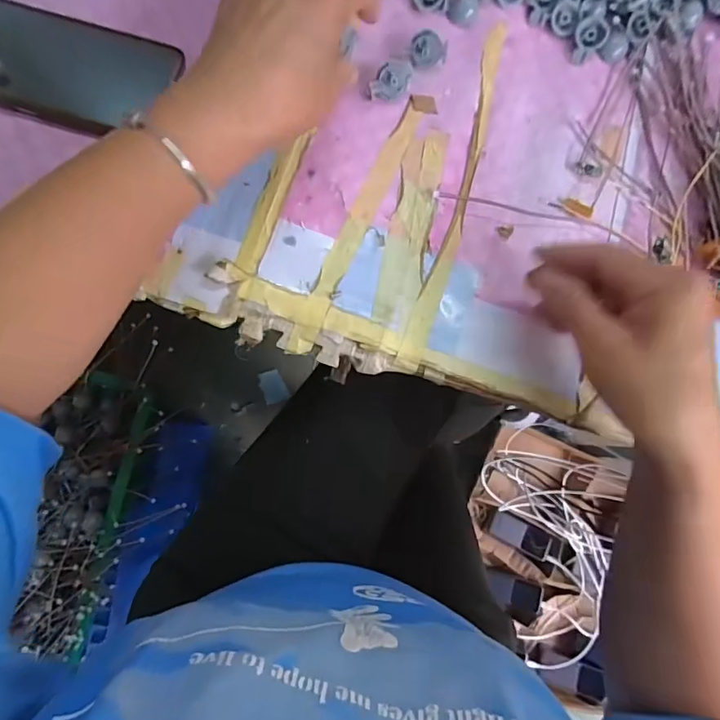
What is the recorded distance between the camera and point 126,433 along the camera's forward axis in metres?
0.607

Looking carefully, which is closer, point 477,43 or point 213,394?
point 477,43

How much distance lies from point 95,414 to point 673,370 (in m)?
0.635

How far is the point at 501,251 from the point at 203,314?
224 millimetres

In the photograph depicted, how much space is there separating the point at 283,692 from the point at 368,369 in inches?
7.72

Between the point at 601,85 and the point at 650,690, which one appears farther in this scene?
the point at 601,85

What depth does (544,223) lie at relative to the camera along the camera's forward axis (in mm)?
363

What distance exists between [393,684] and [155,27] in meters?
0.453

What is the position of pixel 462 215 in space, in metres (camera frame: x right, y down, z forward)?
(0.078, -0.110, 0.362)

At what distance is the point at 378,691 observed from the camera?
239 millimetres

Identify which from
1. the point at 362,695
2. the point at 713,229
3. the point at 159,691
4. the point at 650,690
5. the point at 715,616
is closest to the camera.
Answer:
the point at 159,691

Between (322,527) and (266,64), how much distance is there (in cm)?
36.6

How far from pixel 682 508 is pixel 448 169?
0.270 metres

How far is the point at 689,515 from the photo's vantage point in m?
0.259

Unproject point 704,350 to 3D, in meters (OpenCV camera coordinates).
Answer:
(0.177, -0.005, 0.244)

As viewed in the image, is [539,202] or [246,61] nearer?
[246,61]

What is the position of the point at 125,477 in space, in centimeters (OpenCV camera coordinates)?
(-29.5, 14.9, 59.8)

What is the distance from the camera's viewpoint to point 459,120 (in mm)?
364

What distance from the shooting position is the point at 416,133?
1.174 ft

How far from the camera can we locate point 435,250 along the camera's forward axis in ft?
1.162

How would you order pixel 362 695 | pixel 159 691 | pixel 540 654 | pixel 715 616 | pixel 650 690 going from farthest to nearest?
pixel 540 654 > pixel 650 690 > pixel 715 616 > pixel 362 695 > pixel 159 691

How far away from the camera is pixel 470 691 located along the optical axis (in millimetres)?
243

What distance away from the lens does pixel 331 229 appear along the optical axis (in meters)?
0.343
